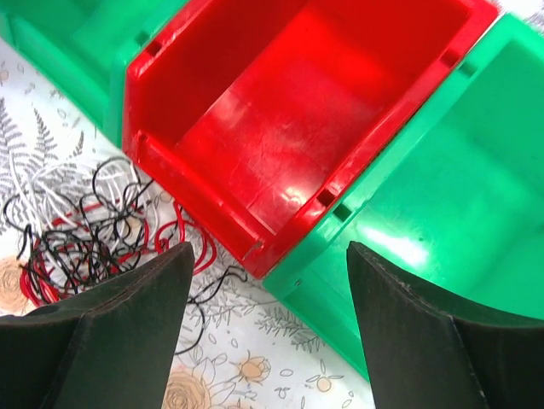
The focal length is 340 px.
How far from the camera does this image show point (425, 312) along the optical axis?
0.075 meters

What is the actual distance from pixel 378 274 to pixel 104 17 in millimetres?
273

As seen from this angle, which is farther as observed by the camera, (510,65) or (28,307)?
(28,307)

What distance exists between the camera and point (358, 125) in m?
0.233

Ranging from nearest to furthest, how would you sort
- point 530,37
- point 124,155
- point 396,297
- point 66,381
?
point 66,381 < point 396,297 < point 530,37 < point 124,155

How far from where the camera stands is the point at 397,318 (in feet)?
0.297

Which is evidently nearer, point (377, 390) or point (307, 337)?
point (377, 390)

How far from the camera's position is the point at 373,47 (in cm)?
23.6

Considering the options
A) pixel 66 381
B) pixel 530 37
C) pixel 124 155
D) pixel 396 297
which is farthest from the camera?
pixel 124 155

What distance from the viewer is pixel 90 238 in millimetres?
238

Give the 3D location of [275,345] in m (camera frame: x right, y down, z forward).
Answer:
(0.003, 0.094, 0.223)

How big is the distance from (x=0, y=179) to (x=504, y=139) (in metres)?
0.361

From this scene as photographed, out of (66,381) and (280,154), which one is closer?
(66,381)

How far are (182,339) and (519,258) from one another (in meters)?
0.225

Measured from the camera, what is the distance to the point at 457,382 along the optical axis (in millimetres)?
62

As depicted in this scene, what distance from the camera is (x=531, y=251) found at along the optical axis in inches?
7.97

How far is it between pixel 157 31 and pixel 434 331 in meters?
0.175

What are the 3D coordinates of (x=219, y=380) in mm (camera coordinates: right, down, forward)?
(-35, 118, 223)

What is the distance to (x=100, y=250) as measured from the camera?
23.7 centimetres

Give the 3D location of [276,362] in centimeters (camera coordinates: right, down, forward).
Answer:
(0.3, 10.5, 22.2)

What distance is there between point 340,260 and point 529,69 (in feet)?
0.496

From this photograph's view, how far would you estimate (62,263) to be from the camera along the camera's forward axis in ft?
0.780

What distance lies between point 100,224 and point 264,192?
12.1cm
